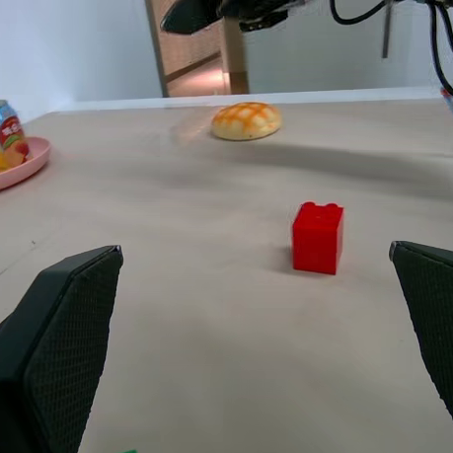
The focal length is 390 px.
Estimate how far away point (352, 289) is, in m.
0.259
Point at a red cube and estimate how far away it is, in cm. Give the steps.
Position in the image: (318, 224)
Edges: (315, 272), (318, 206)
Apparent size = √((318 − 315)² + (272 − 206)²) = 66 px
True size ≈ 4.7 cm
Depth = focal length × true size ÷ apparent size = 390 × 4.7 ÷ 66 = 27.8 cm
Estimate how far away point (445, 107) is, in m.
0.557
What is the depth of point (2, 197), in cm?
47.6
